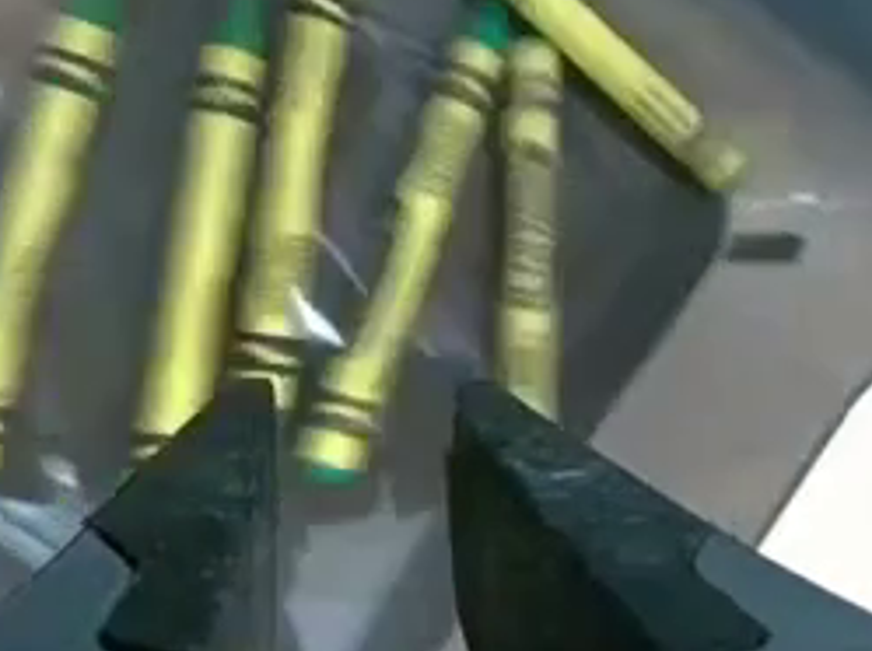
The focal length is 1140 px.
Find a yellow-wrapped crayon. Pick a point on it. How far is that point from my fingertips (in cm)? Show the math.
Where the fingertips would meet: at (388, 449), depth ≈ 10.9 cm
Yellow-wrapped crayon: at (348, 397), depth ≈ 19.5 cm
Ahead = object depth - fingertip depth = 19.5 - 10.9 = 8.6 cm
Right of the fingertips ≈ 0.2 cm
Down from the fingertips ≈ 0.6 cm
Total distance = sqrt(ahead^2 + right^2 + down^2) = sqrt(8.6^2 + 0.2^2 + 0.6^2) = 8.6 cm
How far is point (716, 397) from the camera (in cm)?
20.6
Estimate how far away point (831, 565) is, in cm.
20.9
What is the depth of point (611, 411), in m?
0.20
